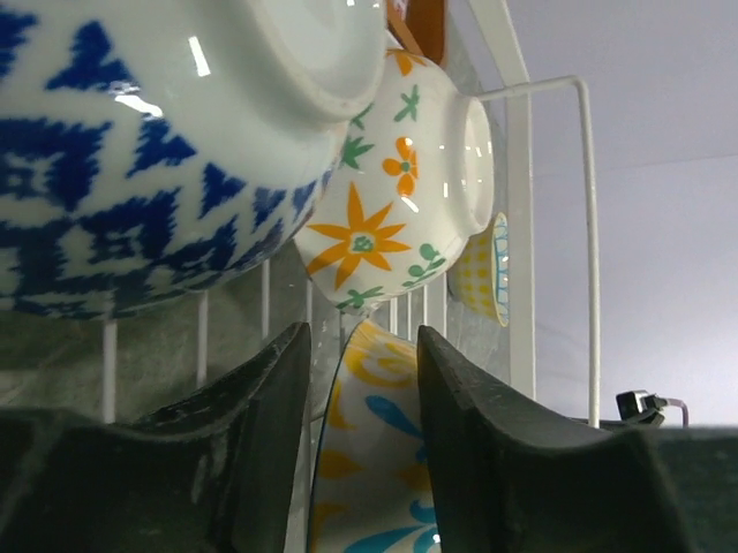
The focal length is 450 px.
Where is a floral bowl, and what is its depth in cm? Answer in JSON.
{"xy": [411, 192], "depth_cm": 15.2}
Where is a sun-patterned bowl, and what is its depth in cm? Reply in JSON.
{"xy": [373, 498], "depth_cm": 11.9}
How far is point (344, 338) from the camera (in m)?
0.29
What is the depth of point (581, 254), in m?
0.90
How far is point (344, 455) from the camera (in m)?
0.12
